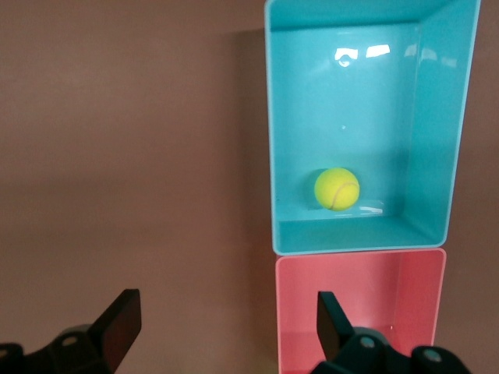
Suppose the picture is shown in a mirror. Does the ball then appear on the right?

no

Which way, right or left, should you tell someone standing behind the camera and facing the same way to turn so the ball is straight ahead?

right

